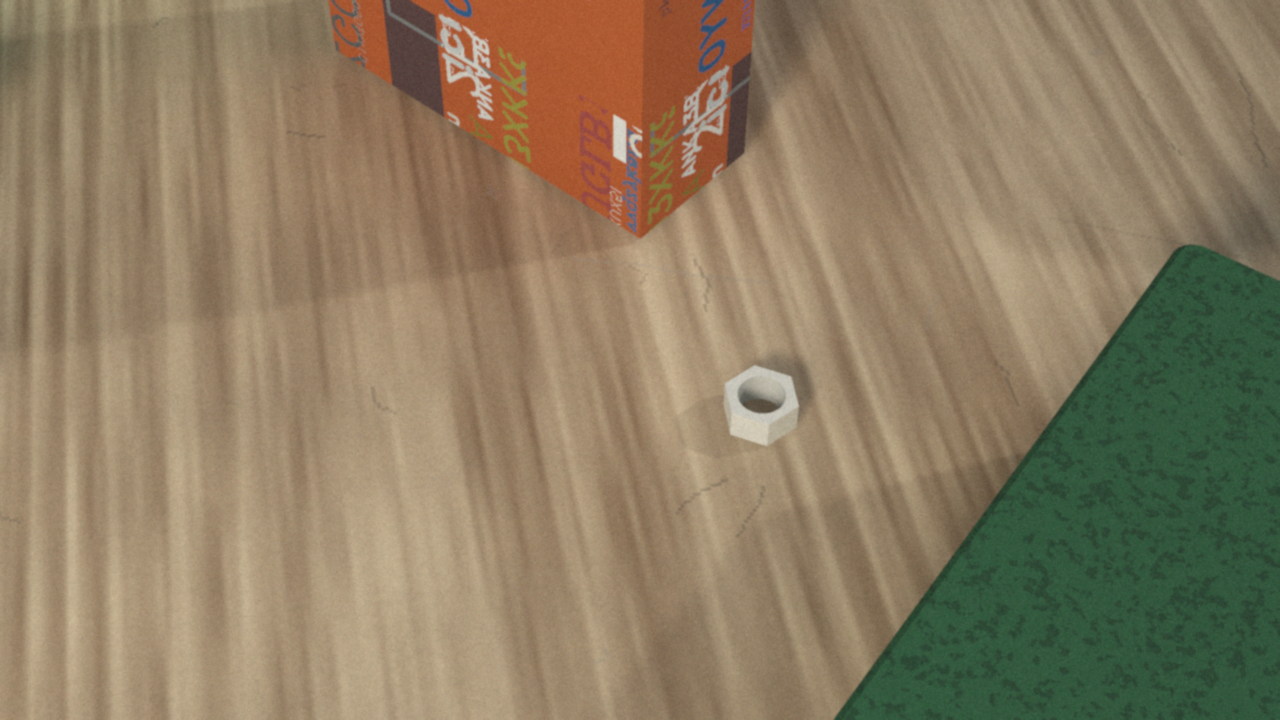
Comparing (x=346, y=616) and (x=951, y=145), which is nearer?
(x=346, y=616)

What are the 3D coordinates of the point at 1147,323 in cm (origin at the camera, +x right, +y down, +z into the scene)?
(6.2, -0.4, 23.1)

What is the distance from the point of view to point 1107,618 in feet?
0.665

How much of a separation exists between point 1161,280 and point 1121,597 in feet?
0.162

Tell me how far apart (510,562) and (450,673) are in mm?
19

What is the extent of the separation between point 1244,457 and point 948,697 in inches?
1.95

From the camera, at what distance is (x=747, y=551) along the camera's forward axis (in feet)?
0.836

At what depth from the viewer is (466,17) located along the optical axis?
0.289 meters

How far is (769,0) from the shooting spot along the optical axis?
0.333 meters

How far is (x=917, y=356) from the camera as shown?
27.8cm

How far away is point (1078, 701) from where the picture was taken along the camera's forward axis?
19.6 centimetres

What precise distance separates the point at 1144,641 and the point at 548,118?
131mm

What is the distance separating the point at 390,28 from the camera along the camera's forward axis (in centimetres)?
30.5

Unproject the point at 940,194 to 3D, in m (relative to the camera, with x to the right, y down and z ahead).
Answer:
(0.048, -0.027, 0.301)

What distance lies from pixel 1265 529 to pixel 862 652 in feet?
0.186

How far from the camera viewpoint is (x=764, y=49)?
0.324m

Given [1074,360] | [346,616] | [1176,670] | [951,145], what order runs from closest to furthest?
[1176,670] → [346,616] → [1074,360] → [951,145]

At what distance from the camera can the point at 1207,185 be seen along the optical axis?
0.993 ft

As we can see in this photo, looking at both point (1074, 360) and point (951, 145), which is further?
point (951, 145)

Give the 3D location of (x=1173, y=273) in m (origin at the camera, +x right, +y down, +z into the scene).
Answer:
(0.067, -0.011, 0.236)

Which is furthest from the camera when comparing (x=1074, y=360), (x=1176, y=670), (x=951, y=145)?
(x=951, y=145)

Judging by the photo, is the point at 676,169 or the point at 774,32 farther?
the point at 774,32
